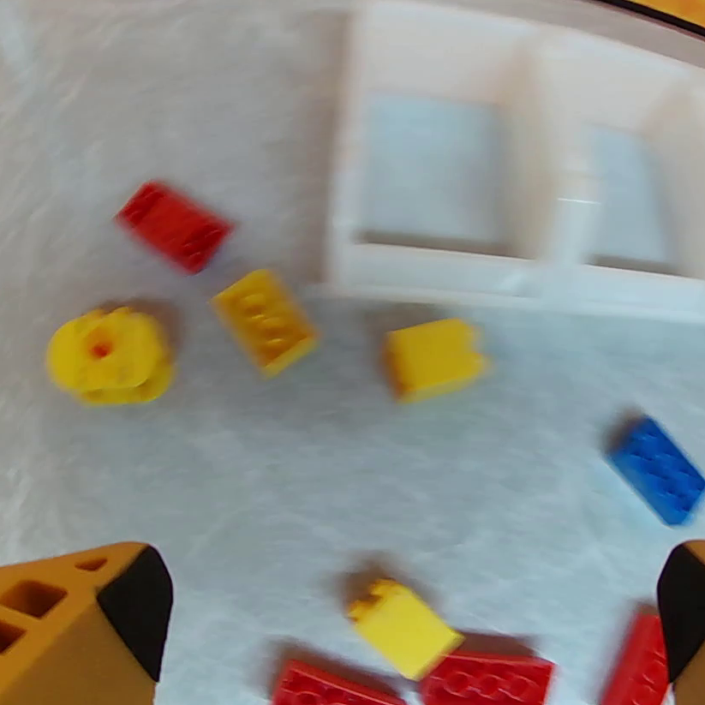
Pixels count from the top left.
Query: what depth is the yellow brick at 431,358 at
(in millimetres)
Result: Depth: 283 mm.
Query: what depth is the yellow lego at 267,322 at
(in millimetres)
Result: Depth: 286 mm.
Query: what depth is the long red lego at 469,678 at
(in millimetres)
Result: Depth: 228 mm.
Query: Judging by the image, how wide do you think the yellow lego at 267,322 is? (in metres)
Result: Probably around 0.036 m.
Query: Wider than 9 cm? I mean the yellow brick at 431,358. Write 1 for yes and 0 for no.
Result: 0
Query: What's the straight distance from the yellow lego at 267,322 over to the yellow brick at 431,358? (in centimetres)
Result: Just about 8.4 cm.
